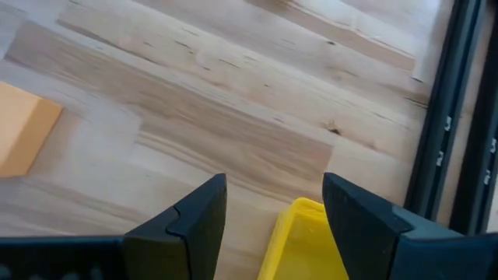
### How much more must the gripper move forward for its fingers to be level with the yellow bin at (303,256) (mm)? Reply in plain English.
The axial distance from the jaws to the yellow bin is 80 mm.

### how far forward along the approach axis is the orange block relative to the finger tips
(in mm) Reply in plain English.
Along the gripper's pointing direction, the orange block lies ahead of the fingertips by 76 mm.

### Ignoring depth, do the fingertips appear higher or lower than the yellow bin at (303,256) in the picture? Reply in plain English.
The fingertips are higher in the picture.

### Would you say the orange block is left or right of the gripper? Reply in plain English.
Relative to the gripper, the orange block is on the left.

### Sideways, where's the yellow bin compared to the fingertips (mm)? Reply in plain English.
The left/right displacement of the yellow bin relative to the tool tip is 34 mm right.

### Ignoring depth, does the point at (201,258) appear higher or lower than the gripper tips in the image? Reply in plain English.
In the image, the point at (201,258) appears lower than the gripper tips.

